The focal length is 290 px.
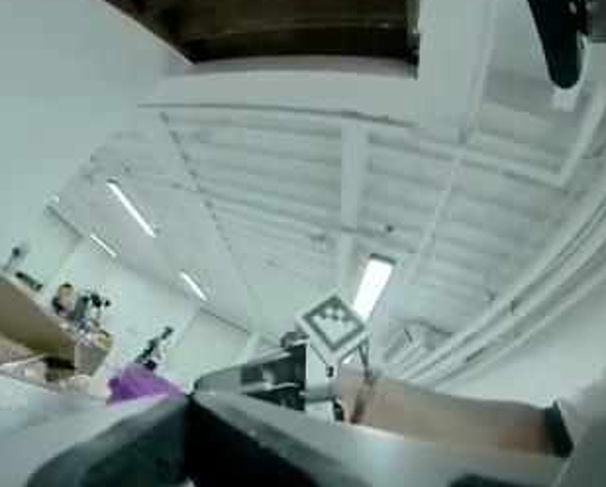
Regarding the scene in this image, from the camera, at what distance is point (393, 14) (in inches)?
40.89

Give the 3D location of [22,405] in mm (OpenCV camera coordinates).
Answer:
(-386, 251, 267)

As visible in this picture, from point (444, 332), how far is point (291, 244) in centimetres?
196.8

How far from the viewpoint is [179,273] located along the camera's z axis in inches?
182.06

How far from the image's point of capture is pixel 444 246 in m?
2.334

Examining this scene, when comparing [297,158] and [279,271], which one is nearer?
[297,158]

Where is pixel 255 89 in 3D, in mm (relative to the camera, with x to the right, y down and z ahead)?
(-209, -834, 1513)

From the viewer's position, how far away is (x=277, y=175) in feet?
8.007

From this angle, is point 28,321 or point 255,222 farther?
point 255,222

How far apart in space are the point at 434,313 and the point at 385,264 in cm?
132.8

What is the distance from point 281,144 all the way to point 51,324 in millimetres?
1861

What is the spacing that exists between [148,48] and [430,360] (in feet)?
12.385

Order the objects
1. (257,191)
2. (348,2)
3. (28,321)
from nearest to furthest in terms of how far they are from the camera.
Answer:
1. (28,321)
2. (348,2)
3. (257,191)

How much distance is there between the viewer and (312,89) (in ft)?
4.652

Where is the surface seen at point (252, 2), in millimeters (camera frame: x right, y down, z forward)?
(-141, -1067, 1123)

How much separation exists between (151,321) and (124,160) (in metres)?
2.978

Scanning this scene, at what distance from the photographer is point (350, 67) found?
1.322 m

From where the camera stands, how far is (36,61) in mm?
758

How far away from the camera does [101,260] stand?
4.363m

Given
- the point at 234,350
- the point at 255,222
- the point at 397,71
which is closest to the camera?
the point at 397,71

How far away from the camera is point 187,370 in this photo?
174.21 inches

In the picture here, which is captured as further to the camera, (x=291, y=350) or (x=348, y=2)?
(x=348, y=2)

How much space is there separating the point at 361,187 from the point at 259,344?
137.12 inches
